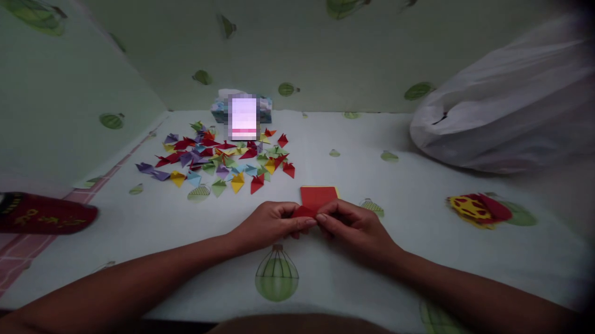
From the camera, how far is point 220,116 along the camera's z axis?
0.416m

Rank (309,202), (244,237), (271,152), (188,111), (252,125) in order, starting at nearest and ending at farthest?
(244,237), (309,202), (271,152), (252,125), (188,111)

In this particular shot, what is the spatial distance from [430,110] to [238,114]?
0.444 metres

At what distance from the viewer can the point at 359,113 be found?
54.9cm

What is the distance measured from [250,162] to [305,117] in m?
0.300

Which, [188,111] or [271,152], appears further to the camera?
[188,111]

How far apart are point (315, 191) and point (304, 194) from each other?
2.5cm

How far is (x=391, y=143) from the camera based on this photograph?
0.442 m

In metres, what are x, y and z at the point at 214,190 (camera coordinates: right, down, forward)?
(-0.175, 0.065, 0.285)

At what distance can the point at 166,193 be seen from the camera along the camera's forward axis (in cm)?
26.5

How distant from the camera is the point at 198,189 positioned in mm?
280

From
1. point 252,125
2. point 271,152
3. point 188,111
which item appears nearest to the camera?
point 271,152

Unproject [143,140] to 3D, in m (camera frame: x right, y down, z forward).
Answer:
(-0.439, -0.102, 0.358)

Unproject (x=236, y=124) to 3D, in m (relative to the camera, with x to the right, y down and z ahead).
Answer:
(-0.184, -0.166, 0.418)

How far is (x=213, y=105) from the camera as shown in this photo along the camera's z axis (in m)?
0.403

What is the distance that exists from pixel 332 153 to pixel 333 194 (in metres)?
0.152

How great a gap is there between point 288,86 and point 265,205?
1.502 ft

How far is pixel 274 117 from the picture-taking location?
49.8 cm

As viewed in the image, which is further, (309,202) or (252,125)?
(252,125)

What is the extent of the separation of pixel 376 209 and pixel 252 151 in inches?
12.58

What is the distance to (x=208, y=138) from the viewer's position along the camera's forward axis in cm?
37.4

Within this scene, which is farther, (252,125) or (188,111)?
(188,111)

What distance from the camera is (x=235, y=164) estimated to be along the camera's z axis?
1.099 ft
